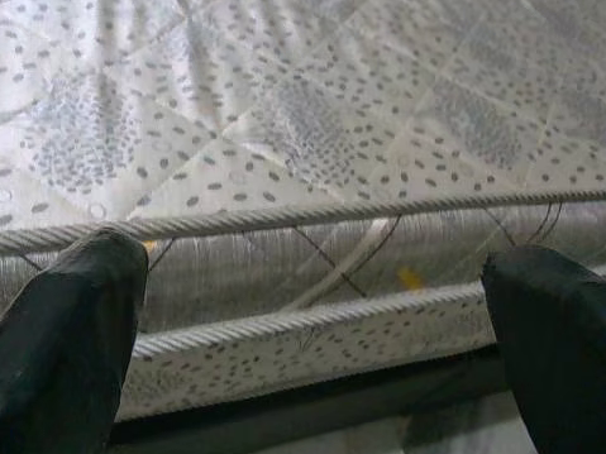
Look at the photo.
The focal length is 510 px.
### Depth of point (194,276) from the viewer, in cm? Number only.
29.3

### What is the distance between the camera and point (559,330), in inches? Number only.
3.1

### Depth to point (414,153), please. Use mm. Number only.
392

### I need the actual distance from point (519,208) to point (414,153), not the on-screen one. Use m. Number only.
0.087

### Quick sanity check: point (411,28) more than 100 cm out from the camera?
no

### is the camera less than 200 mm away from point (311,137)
no

